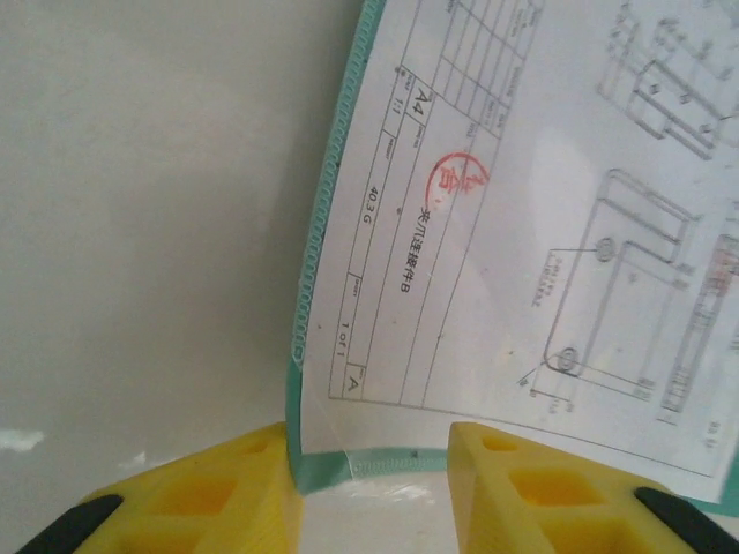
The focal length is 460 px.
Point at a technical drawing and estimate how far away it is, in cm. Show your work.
Position in the image: (667, 83)
Edges: (653, 135), (694, 43)
Span in pixels = sqrt((694 - 653)^2 + (135 - 43)^2) = 101 px
Physical span: about 3.7 cm
Distance from the camera = focal length * physical span / span in pixels = 460 * 3.7 / 101 = 16.9 cm
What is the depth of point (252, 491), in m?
0.065
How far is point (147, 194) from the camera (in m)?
0.104
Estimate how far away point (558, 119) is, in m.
0.142
